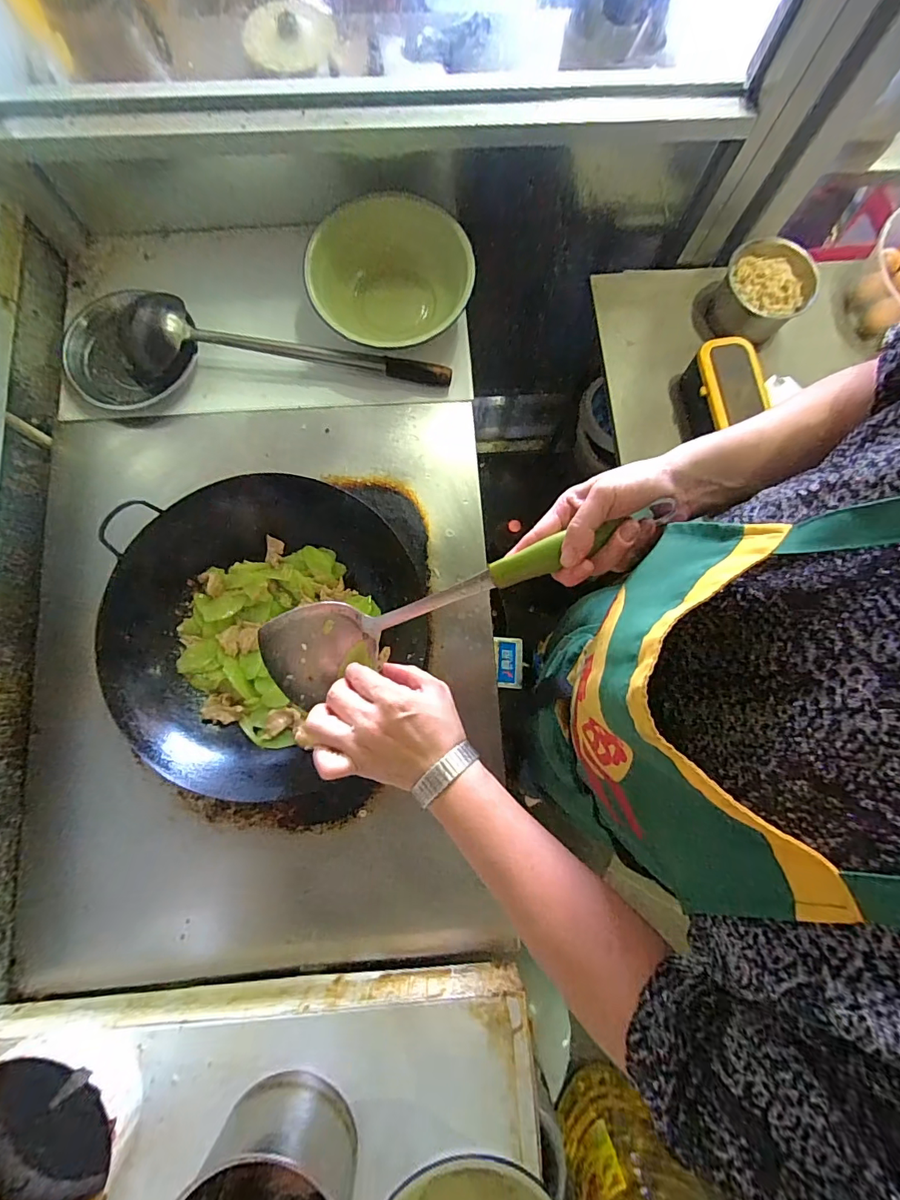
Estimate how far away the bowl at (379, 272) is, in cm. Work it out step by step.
Opposite edges: (303, 271), (475, 271)
Actual size ≈ 25.6 cm
Apparent size = 475 − 303 = 172 px
Focal length ≈ 470 px
Distance = focal length × actual size / apparent size = 470 × 25.6 / 172 = 70.0 cm
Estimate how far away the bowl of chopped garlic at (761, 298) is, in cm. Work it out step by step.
Opposite edges: (779, 238), (717, 337)
Actual size ≈ 18.7 cm
Apparent size = √((779 − 717)² + (337 − 238)²) = 117 px
Distance = focal length × actual size / apparent size = 470 × 18.7 / 117 = 75.1 cm
